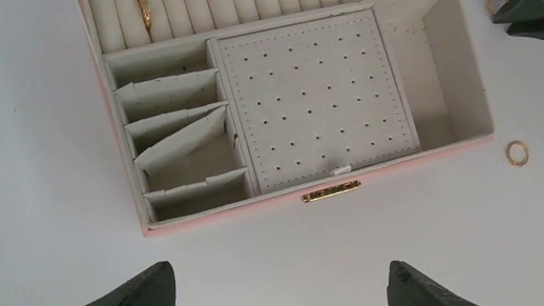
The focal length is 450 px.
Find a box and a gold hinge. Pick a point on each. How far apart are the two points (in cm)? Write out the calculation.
Box: pixel (271, 109), depth ~ 26.6 cm
Gold hinge: pixel (349, 186), depth ~ 27.7 cm
Difference across the image ~ 6.5 cm
Depth difference = 27.7 - 26.6 = 1.1 cm
Distance = sqrt(difference across the image**2 + depth difference**2) = sqrt(6.5**2 + 1.1**2) = 6.6 cm
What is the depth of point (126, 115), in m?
0.272
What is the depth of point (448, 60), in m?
0.307
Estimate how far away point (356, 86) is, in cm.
27.7
